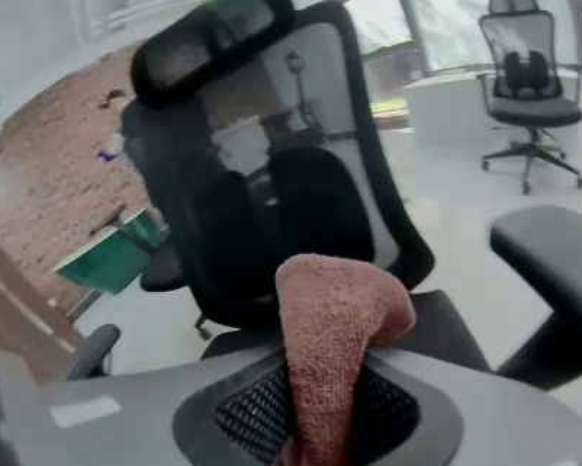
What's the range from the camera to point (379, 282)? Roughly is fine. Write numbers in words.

nine centimetres

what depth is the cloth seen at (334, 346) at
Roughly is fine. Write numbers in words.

seven centimetres

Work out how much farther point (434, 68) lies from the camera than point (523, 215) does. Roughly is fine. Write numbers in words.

one hundred sixty-four centimetres

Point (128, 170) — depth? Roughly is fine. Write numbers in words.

two hundred forty-five centimetres

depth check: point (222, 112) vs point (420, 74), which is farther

point (420, 74)

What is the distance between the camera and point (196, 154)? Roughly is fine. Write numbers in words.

forty-one centimetres

